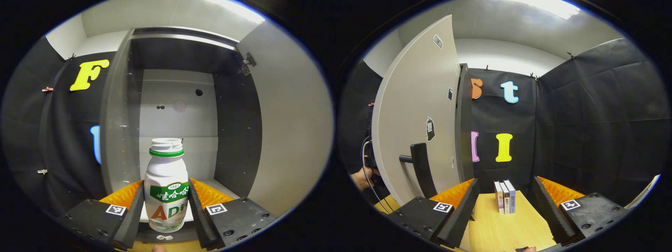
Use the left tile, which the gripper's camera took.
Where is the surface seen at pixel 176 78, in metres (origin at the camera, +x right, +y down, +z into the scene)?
(0.043, -0.263, 0.501)

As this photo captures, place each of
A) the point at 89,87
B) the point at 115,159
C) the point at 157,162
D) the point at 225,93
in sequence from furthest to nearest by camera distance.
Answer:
the point at 89,87 → the point at 225,93 → the point at 115,159 → the point at 157,162

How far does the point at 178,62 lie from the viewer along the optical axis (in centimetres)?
41.7

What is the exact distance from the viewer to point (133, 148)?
0.362 m

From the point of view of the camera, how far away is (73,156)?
0.534m

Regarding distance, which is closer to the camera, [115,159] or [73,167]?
[115,159]

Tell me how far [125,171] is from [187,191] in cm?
20.8

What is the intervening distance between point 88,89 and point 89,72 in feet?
0.629

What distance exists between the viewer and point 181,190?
0.328 feet

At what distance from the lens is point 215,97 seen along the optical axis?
0.505 meters

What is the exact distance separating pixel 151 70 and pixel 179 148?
0.519 metres

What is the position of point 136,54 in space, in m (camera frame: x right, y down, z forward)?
(-0.108, -0.286, 0.306)

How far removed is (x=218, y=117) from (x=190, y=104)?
14.9cm

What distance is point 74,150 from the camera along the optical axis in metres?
0.539

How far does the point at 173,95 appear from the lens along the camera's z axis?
0.493 metres

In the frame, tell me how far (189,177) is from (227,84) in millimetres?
499

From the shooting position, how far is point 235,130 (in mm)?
354

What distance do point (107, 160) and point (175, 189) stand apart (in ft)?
0.444

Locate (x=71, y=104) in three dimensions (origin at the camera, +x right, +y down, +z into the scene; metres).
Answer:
(-0.682, -0.175, 0.558)

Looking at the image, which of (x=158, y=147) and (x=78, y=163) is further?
(x=78, y=163)

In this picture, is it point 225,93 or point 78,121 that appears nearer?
point 225,93

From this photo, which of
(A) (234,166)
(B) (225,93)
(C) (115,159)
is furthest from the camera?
(B) (225,93)

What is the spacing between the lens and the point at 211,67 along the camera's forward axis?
1.452 ft
